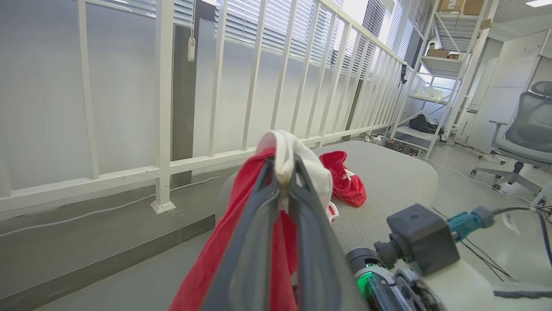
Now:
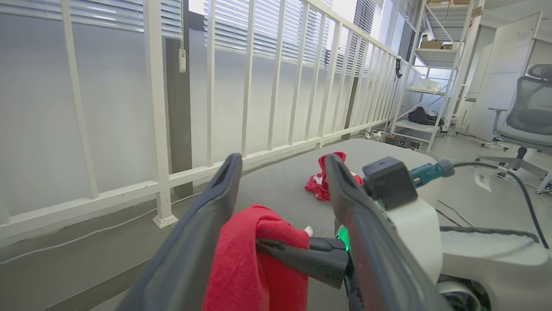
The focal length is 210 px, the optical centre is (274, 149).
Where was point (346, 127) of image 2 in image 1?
[346, 128]
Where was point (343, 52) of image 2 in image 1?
[350, 54]
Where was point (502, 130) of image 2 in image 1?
[501, 143]
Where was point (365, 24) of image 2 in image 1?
[373, 28]
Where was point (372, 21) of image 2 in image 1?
[381, 25]
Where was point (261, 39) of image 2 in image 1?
[270, 34]
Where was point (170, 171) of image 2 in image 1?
[171, 158]
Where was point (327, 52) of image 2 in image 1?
[334, 52]
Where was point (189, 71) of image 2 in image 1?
[197, 60]
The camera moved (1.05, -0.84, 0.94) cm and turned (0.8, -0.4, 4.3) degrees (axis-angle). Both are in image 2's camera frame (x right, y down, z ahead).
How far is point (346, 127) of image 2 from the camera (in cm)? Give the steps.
In image 1: (346, 128)
Lens distortion: small
With the camera's turn undone = (346, 128) rotated by (-0.8, 0.4, -4.3) degrees = (346, 126)
Disparity in y = 126 - 127 = -1 px, too small to triangulate
Depth ≈ 215.8 cm
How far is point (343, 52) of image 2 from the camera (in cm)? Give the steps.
In image 1: (350, 54)
Lens distortion: small
With the camera's turn undone = (350, 54) rotated by (-0.8, 0.4, -4.3) degrees = (344, 52)
Disparity in x = 344 - 343 = 1 px, too small to triangulate
Depth ≈ 170.5 cm
